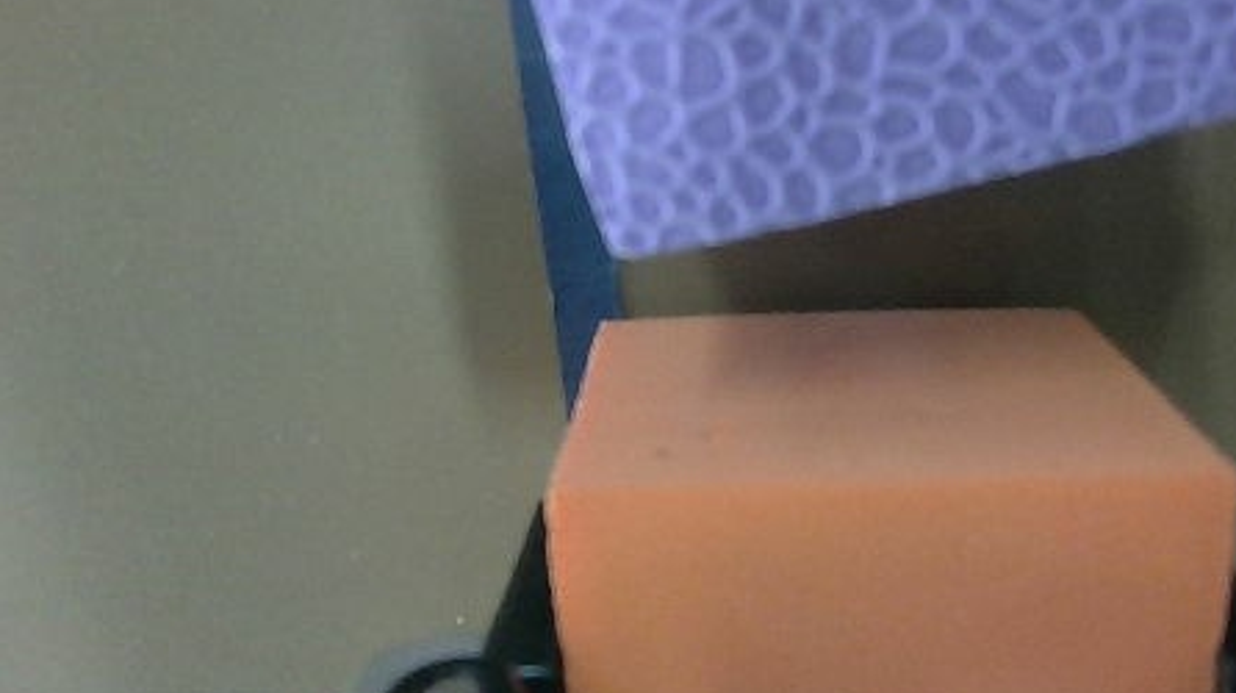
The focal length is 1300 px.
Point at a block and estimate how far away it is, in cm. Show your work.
Location: (890, 569)
Opposite edges: (558, 609), (1223, 609)
Size in the image = 1223 - 558 = 665 px
Real size ≈ 5.9 cm
Distance = focal length · real size / size in the image = 1300 · 5.9 / 665 = 11.5 cm
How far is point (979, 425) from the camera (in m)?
0.12
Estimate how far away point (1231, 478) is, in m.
0.11
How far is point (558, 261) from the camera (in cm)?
17.2
